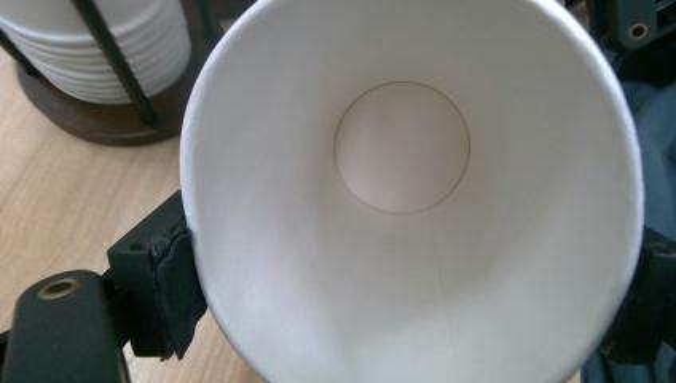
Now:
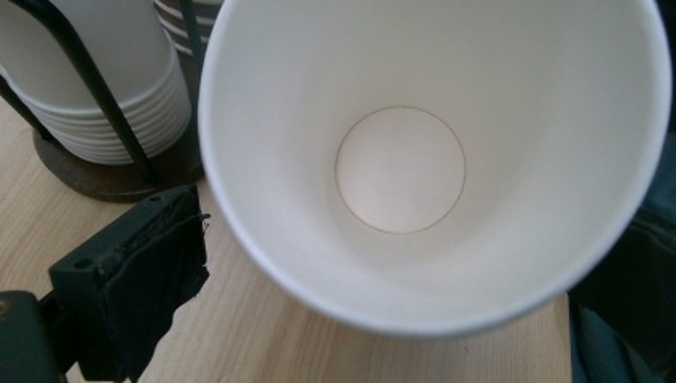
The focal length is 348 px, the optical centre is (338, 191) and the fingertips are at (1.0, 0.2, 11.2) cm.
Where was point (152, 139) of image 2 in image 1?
[150, 75]
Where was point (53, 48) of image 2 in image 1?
out of view
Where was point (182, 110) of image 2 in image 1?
[182, 44]
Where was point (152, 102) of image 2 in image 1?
[149, 31]
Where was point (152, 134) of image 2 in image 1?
[149, 70]
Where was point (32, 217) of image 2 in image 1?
[24, 161]
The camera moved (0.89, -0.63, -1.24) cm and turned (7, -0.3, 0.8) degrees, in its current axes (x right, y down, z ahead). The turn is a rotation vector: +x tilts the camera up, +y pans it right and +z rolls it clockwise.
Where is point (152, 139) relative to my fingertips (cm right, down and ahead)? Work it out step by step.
Match in image 1: (150, 75)
Lens distortion: small
Corrected for the turn = (150, 75) rotated by (-7, 0.3, -0.8) degrees = (157, 123)
Parallax in y = 123 - 139 = -16 px
Pixels from centre = 123 - 191 = -68 px
Depth = (focal length * move down - pixels from centre * move ahead) / parallax = (348 * (-0.63) - (-68) * (-1.24)) / (-16) = (-219.24 - 84.32) / (-16) = -303.56 / (-16) = 19.0 cm
Right of the camera = (x - centre x) * depth / focal length = (152 - 338) * 19.0 / 348 = -10.2 cm
Down from the camera = (y - centre y) * depth / focal length = (139 - 191) * 19.0 / 348 = -2.8 cm
From the fingertips = (right, down, depth) - fingertips = (-10.2, -2.8, 19.0) - (1.0, 0.2, 11.2) = (-11.2, -3.0, 7.8) cm
Between the fingers? no
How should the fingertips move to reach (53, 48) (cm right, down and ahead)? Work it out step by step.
Match in image 1: out of view, so can't triangulate
Estimated depth ≈ 13.2 cm
Right of the camera = (x - centre x) * depth / focal length = (53 - 338) * 13.2 / 348 = -10.8 cm
Down from the camera = (y - centre y) * depth / focal length = (48 - 191) * 13.2 / 348 = -5.4 cm
From the fingertips = (right, down, depth) - fingertips = (-10.8, -5.4, 13.2) - (1.0, 0.2, 11.2) = (-11.8, -5.6, 2.0) cm
Between the fingers? no
